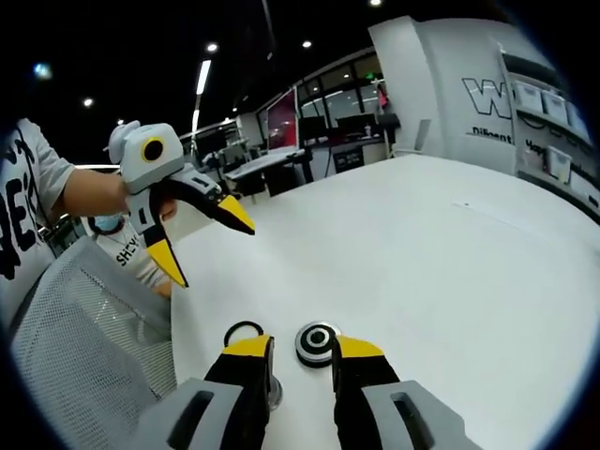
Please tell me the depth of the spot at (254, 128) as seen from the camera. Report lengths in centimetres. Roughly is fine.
I'd estimate 403 centimetres.
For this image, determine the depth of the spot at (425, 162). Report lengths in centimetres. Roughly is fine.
Approximately 70 centimetres.
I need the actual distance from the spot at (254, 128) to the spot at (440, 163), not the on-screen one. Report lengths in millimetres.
Around 4386 millimetres, point to point.
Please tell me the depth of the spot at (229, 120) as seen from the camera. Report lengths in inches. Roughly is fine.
It's 150 inches away.
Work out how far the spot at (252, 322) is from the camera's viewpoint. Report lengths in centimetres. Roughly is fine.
20 centimetres, roughly.
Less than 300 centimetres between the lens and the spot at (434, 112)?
yes
